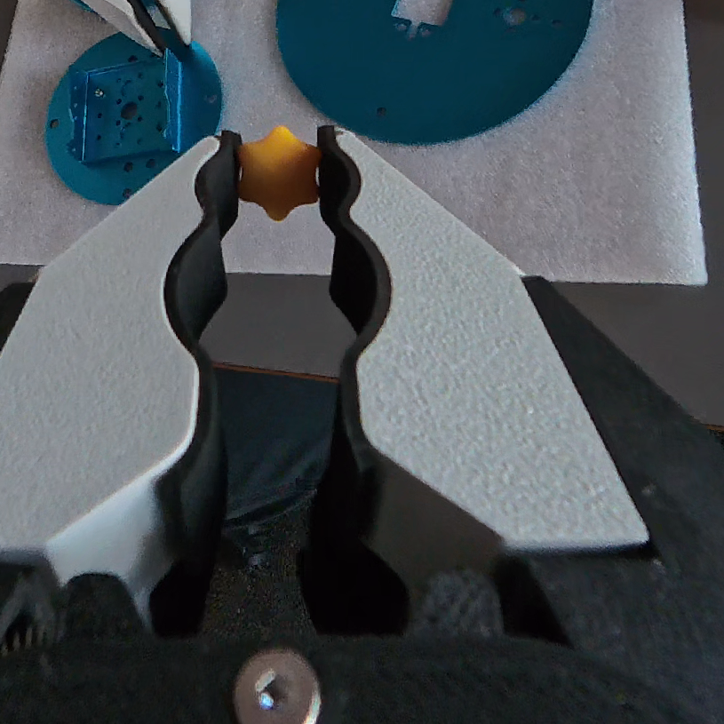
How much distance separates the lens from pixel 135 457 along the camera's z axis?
7.3cm

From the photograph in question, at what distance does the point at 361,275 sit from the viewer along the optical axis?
4.03 inches

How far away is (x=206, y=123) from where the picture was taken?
26.6 cm

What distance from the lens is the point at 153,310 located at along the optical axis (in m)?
0.088

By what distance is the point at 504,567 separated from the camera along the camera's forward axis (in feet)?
0.231

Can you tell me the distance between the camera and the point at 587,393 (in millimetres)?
84

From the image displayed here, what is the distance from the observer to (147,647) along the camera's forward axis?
2.28 inches

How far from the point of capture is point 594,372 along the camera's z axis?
8.6 centimetres
